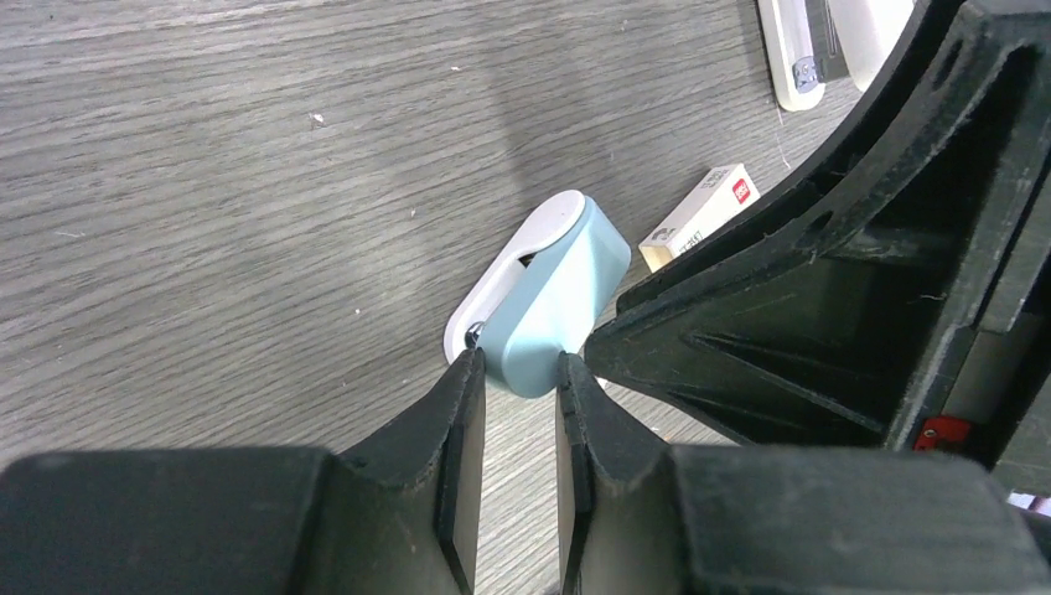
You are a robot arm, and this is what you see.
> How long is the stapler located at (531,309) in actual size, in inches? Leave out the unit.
2.3
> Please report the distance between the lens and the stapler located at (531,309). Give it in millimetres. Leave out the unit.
143
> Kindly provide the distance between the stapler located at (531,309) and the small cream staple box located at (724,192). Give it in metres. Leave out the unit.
0.109
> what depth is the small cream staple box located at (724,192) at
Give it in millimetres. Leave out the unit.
208
